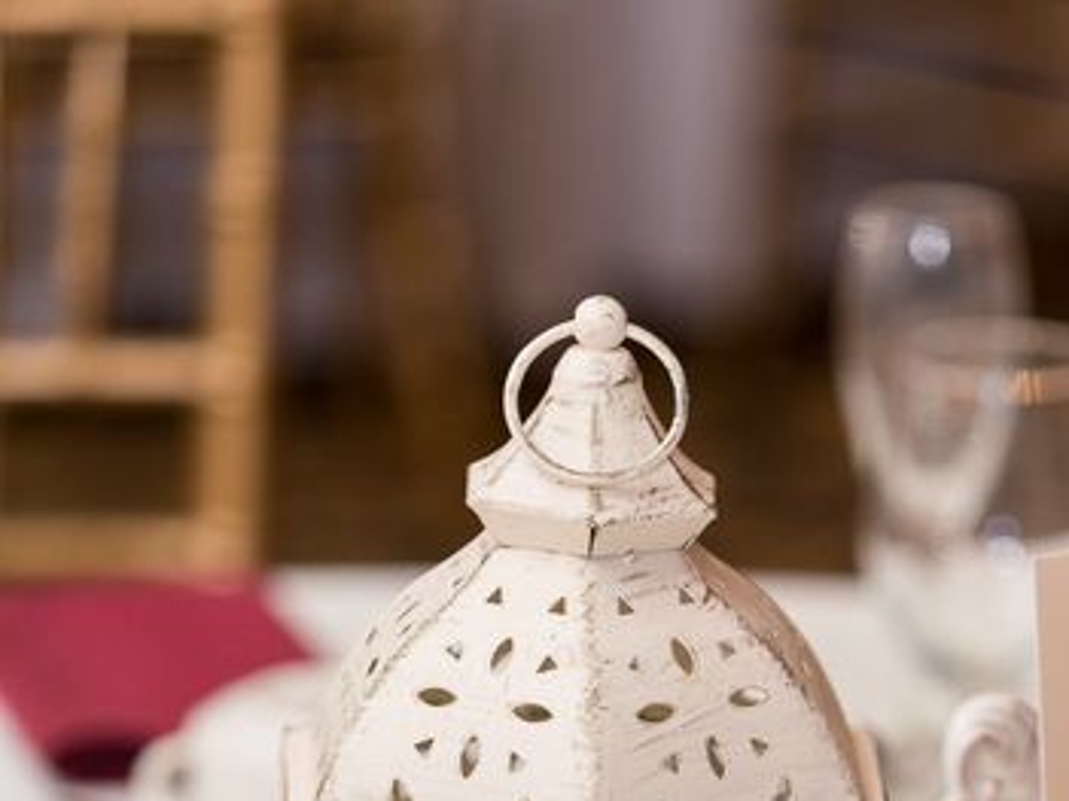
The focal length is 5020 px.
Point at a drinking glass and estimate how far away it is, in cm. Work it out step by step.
Pixel: (912, 296)
Endpoints: (863, 534), (963, 187)
Span in the image = √((963 − 863)² + (534 − 187)²) = 361 px
Physical span ≈ 14.4 cm
Depth = focal length × physical span ÷ span in the image = 5020 × 14.4 ÷ 361 = 200.2 cm
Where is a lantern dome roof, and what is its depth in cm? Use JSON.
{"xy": [586, 689], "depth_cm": 116.9}
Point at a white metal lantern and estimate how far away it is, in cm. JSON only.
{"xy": [744, 793], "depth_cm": 118.2}
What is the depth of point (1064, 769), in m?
1.251
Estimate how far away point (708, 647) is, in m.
1.186
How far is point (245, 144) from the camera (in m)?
2.397
